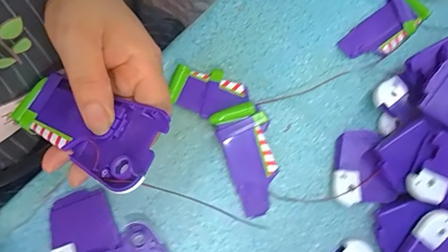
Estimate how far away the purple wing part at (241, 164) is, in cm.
31.3
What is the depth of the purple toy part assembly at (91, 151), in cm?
24.4
